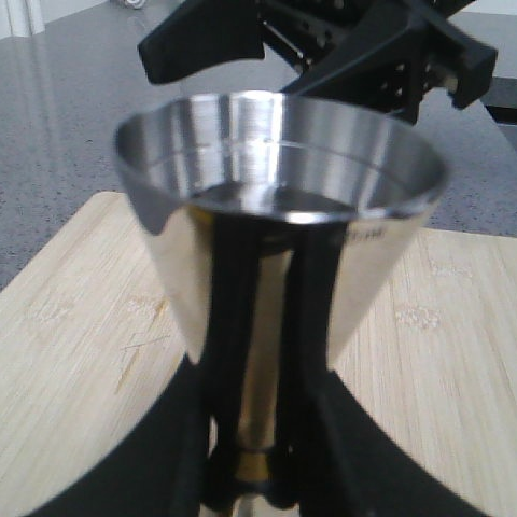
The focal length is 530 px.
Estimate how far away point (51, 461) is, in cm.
17.1
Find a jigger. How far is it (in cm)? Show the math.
Position in the image: (279, 204)
Endpoints: (259, 495), (260, 91)
Size in the image = sqrt((260 - 259)**2 + (495 - 91)**2) = 404 px
Actual size ~ 7.5 cm
Distance from the camera = focal length * actual size / size in the image = 530 * 7.5 / 404 = 9.8 cm
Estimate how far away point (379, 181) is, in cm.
10.1
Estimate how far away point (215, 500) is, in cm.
6.4
